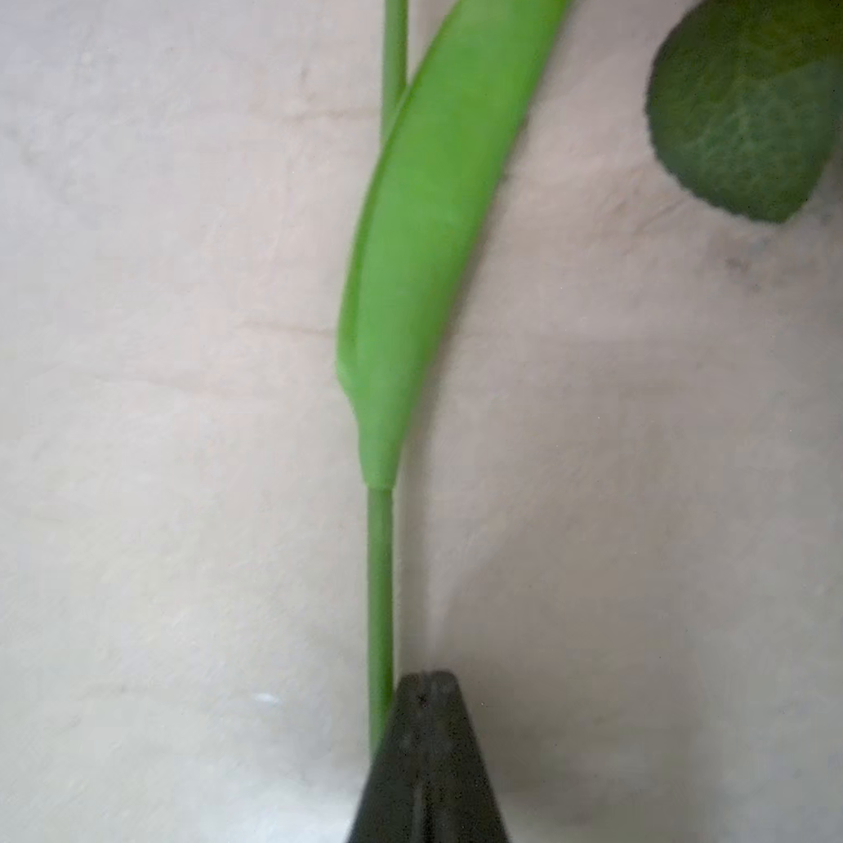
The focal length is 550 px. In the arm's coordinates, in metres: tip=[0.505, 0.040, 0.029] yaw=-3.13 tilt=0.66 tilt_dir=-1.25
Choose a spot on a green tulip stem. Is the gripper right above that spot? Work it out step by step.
Green tulip stem: at (379, 579)
Spot straight below the gripper: (431, 696)
Offset right in the picture ~ -0.009 m
Offset up in the picture ~ 0.020 m
Picture right, in the arm's axes = (cos(yaw), sin(yaw)) = (cos(-3.13), sin(-3.13)) = (-1.000, -0.012)
Picture up, in the arm's axes = (-sin(yaw), cos(yaw)) = (0.012, -1.000)
Move = offset right * picture right + offset up * picture up = -0.009 * (-1.000, -0.012) + 0.020 * (0.012, -1.000) = (0.009, -0.020) m
New position = tip + move = (0.505, 0.040) + (0.009, -0.020) = (0.514, 0.020) m
Distance to move = sqrt(0.009**2 + (-0.020)**2) = 0.022 m
Lined up (within 0.02 m)? 0.022 >= 0.02, so no
